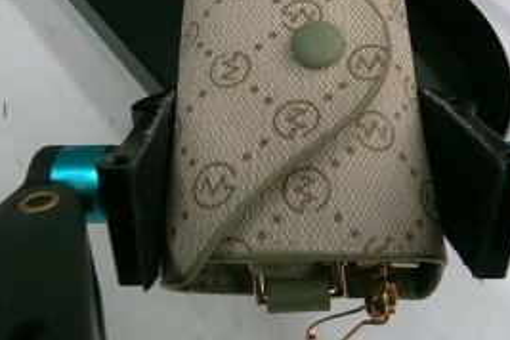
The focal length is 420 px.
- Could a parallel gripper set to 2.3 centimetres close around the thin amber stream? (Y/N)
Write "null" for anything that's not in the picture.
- null
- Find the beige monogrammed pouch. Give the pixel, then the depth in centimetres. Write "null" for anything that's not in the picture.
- x=300, y=106, 8.6 centimetres
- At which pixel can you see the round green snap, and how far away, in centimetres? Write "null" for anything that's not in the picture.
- x=316, y=42, 8.7 centimetres
